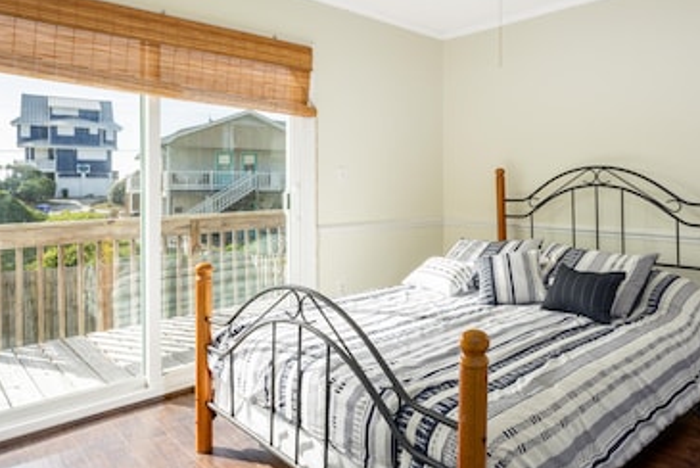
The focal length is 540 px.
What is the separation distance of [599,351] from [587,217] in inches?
65.0

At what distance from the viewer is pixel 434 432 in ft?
5.29

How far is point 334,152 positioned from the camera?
3.93m

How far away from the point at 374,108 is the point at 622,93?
1.81 m

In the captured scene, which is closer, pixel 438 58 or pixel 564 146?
pixel 564 146

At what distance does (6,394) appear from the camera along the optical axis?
3.01 meters

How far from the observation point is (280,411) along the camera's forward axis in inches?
87.7

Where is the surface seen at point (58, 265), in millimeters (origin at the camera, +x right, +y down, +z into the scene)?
(-1474, 144, 3143)

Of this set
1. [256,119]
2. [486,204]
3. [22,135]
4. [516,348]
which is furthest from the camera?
[486,204]

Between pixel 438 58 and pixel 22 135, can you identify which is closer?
pixel 22 135

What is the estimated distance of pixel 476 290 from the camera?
3.34m

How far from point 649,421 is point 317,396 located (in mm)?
1295

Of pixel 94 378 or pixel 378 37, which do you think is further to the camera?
pixel 378 37

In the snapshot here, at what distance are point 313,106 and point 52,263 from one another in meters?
1.75

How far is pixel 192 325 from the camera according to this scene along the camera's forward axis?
11.6 ft

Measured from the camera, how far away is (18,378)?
306 cm

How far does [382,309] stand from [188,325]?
1.26 m

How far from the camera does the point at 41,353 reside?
3133 millimetres

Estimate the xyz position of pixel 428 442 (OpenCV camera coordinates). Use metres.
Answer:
(0.24, 0.60, 1.61)

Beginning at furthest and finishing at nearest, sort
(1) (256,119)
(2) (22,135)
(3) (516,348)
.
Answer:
1. (1) (256,119)
2. (2) (22,135)
3. (3) (516,348)

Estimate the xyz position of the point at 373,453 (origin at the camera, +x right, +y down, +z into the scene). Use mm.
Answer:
(89, 682, 1773)

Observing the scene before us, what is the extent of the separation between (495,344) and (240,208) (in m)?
1.96

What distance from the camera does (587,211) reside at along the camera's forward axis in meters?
3.54
